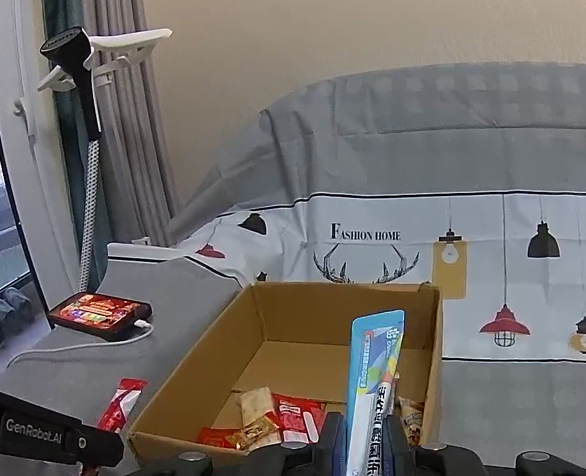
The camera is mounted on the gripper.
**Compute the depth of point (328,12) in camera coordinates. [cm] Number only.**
101.3

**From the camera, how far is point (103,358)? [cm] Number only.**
50.8

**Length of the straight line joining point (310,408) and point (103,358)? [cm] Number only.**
26.2

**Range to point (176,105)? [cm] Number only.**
127.5

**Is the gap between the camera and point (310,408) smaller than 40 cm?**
No

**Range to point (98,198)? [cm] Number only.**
103.9

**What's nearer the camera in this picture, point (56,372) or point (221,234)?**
point (56,372)

